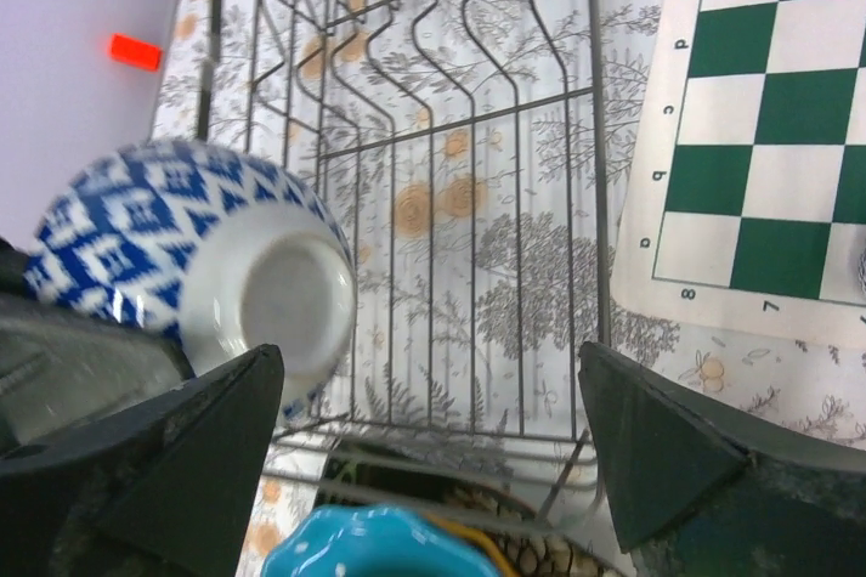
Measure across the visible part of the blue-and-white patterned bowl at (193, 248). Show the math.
True size ~ 9.8 cm
Opposite edges: (70, 189), (351, 328)
Apparent size = sqrt((351 - 70)**2 + (328 - 189)**2) = 313 px
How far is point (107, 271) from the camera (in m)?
0.145
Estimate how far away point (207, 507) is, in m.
0.100
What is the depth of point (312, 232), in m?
0.173
